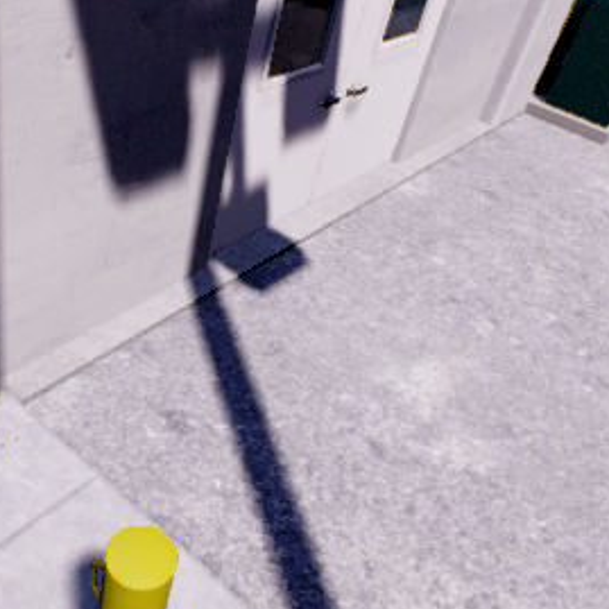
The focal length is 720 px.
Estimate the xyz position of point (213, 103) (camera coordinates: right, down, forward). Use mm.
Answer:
(-588, -1246, 4482)

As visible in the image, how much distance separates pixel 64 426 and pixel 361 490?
175cm

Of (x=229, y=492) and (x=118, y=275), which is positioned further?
(x=118, y=275)

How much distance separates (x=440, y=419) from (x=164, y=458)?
187cm

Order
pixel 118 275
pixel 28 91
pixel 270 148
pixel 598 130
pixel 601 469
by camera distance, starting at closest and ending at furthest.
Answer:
pixel 28 91, pixel 118 275, pixel 601 469, pixel 270 148, pixel 598 130

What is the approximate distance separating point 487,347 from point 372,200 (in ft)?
6.69

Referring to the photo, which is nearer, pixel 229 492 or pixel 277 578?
pixel 277 578

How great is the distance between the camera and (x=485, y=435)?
4.87m

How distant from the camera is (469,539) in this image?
416 centimetres

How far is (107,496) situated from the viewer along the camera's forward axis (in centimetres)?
357

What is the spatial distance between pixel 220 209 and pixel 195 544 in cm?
259

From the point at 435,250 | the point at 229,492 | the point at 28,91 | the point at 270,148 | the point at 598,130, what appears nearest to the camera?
the point at 28,91

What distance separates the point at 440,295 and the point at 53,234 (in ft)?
10.8

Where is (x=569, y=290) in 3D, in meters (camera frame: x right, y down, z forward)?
(2.19, -0.11, 6.57)

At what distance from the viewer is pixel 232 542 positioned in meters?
3.73

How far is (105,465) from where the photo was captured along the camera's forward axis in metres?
3.89

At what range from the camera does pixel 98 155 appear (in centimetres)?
384

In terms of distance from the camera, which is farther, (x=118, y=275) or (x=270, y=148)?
(x=270, y=148)

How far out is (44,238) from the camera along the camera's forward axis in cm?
380

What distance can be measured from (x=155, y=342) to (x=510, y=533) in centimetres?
244

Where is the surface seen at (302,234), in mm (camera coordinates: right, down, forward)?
(-61, -586, 6186)

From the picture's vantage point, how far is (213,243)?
5546mm

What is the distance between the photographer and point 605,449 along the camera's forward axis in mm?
5057
